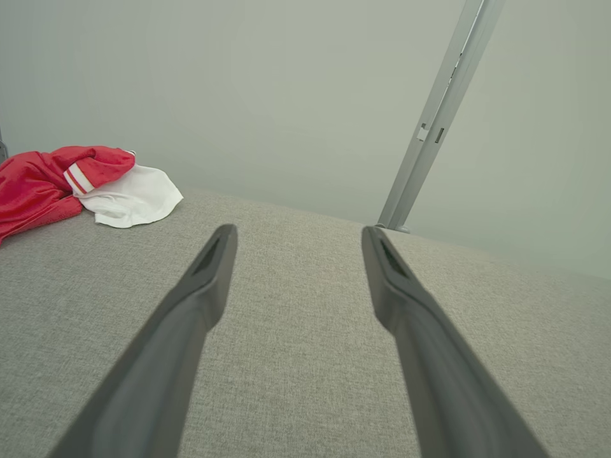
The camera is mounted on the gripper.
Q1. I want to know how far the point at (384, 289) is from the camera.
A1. 8.3 centimeters

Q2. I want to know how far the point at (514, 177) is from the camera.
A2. 76.8 centimeters

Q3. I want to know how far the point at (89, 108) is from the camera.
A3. 66.8 centimeters

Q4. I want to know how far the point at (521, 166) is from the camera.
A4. 75.4 centimeters

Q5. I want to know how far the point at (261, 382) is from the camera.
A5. 21.7 centimeters

